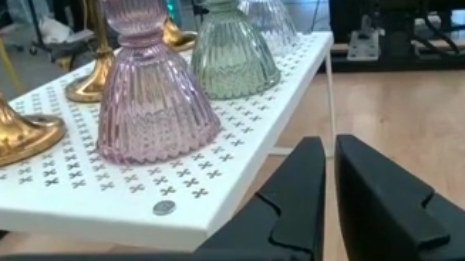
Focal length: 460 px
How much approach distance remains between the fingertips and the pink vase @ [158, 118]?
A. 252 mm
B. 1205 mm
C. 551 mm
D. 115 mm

D

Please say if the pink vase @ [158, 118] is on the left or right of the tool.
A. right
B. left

B

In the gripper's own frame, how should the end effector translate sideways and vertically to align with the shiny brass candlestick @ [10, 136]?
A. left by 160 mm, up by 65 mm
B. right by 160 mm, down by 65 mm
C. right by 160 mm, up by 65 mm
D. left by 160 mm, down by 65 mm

D

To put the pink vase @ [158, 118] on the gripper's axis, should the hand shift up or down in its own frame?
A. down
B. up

A

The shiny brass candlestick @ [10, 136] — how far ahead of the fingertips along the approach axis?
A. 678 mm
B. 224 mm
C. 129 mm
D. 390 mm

C

